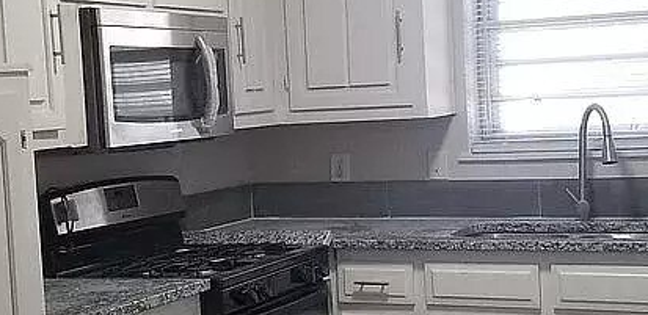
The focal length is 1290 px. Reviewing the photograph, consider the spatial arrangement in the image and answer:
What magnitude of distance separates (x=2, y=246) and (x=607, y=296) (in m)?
2.02

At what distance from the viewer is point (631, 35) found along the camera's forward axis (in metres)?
4.54

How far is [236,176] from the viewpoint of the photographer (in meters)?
5.01

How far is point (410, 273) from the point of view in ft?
14.0

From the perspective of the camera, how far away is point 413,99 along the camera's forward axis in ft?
14.8

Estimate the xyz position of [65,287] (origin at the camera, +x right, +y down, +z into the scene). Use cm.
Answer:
(-71, 35, 350)

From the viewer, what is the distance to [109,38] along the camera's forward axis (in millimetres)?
3649

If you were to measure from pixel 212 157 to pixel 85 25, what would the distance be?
4.36ft

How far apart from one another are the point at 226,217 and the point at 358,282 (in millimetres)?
806

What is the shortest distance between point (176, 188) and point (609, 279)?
147 centimetres

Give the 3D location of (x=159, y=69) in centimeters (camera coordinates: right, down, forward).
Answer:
(-50, -27, 391)

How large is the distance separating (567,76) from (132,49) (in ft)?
5.53

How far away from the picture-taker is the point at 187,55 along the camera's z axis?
4.06m

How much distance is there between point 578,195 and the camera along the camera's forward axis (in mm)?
4575

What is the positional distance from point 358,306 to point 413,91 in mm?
780

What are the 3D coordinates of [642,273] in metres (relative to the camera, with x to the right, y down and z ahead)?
(0.97, 0.35, 3.95)

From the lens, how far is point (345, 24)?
4599 mm

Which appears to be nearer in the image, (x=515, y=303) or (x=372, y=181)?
(x=515, y=303)

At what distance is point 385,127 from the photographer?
16.1 ft
